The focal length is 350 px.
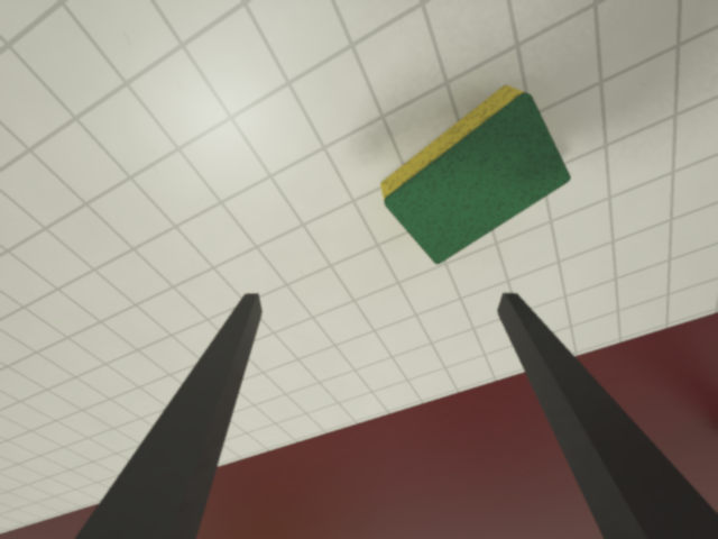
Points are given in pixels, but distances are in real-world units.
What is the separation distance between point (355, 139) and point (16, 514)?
26.19 inches

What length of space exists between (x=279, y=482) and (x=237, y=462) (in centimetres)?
36.9

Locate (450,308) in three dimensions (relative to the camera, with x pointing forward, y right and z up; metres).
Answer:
(0.274, 0.072, -0.031)

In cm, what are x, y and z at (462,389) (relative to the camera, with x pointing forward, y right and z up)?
(33.6, 10.0, -11.6)

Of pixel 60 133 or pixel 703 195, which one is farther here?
pixel 703 195

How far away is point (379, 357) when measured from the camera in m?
0.306

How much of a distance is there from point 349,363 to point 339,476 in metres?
2.398

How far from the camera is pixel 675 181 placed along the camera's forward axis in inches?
8.59

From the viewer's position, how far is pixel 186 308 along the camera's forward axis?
0.871 ft

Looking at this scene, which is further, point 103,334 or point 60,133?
point 103,334

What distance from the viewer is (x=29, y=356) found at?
291 mm

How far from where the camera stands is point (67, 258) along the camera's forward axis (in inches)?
9.32

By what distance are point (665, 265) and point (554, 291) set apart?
79mm

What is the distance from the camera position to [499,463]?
7.495ft

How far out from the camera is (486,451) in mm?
2193

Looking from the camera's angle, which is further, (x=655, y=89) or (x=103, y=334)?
(x=103, y=334)

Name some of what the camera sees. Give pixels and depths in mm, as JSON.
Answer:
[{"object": "sponge", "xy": [476, 175], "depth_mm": 181}]

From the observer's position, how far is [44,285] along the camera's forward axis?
9.80 inches
